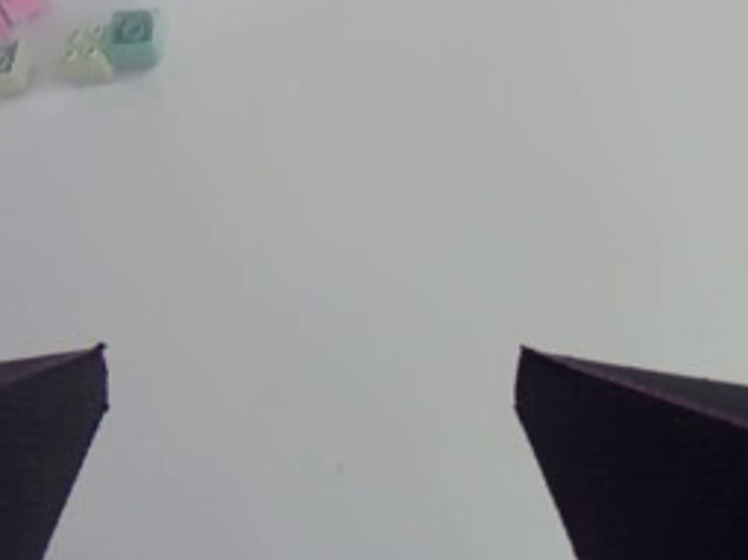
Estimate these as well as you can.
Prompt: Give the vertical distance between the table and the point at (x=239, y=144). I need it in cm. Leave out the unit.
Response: 0.0

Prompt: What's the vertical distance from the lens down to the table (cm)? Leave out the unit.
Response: 29.1

